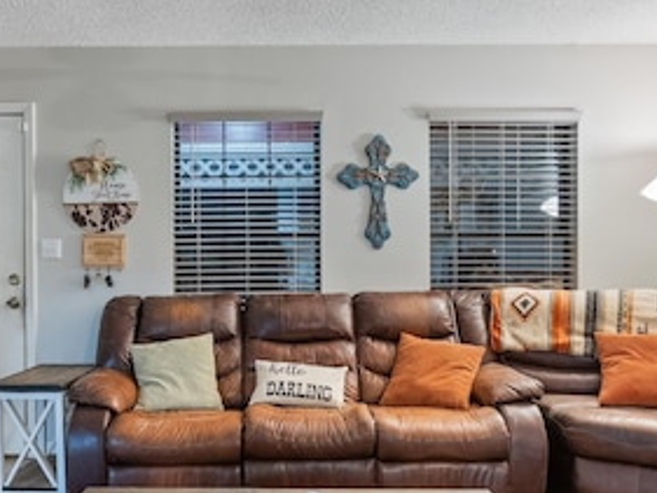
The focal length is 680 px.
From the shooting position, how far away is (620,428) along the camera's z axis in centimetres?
307

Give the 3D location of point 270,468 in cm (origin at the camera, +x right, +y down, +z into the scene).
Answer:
(-26, 98, 295)

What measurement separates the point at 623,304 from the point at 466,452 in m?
1.30

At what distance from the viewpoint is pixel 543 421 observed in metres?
3.25

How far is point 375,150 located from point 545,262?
1.23m

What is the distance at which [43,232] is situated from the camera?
3870 mm

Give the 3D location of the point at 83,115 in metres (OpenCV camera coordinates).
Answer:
(-1.45, -0.76, 3.92)

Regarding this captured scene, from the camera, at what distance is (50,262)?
152 inches

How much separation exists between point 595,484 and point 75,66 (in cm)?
348

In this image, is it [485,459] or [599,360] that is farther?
[599,360]

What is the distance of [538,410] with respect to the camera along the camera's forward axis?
3.22m

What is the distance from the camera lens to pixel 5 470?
3590 mm

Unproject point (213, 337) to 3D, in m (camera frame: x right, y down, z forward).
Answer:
(-0.62, 0.49, 3.57)

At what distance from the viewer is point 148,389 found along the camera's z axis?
3280 millimetres

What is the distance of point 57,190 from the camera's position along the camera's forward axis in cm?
389

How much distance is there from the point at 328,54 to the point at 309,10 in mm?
597

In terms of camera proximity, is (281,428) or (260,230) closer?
(281,428)

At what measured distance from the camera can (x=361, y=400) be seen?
3.53 metres

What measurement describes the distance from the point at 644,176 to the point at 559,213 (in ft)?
1.73

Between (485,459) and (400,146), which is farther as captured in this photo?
(400,146)

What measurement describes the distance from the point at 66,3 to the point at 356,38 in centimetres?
157
